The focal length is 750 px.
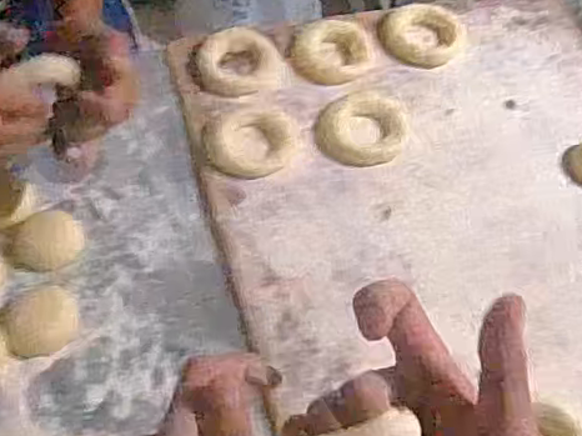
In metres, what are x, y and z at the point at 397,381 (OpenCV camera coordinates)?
(0.049, 0.075, 0.354)

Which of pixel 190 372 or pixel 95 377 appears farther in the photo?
pixel 95 377

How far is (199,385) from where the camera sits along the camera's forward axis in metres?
0.336

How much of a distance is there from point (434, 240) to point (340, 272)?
0.090 m

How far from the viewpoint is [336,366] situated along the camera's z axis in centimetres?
60.5

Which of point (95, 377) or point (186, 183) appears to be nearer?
point (95, 377)

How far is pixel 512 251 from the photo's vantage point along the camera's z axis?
0.661m

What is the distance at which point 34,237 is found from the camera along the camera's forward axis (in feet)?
2.033

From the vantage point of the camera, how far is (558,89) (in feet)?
2.541

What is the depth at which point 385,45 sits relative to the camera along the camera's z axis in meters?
0.767

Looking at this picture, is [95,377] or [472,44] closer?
[95,377]

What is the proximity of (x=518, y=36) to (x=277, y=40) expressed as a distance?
0.259 metres

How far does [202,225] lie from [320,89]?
18.5 cm

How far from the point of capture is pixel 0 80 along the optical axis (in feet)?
1.709

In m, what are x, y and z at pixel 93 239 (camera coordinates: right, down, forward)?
(-0.170, 0.018, 0.630)

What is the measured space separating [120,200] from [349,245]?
0.205 m

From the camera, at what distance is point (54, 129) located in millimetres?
554

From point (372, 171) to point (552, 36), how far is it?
0.278 metres

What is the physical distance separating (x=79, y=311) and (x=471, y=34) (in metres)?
0.491

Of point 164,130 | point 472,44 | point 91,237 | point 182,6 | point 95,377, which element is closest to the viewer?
point 95,377

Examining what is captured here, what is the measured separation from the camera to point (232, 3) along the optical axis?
1827mm

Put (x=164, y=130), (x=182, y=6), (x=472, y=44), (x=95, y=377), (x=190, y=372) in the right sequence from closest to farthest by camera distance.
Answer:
(x=190, y=372)
(x=95, y=377)
(x=164, y=130)
(x=472, y=44)
(x=182, y=6)

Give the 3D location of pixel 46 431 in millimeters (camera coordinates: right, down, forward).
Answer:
(-180, 157, 539)
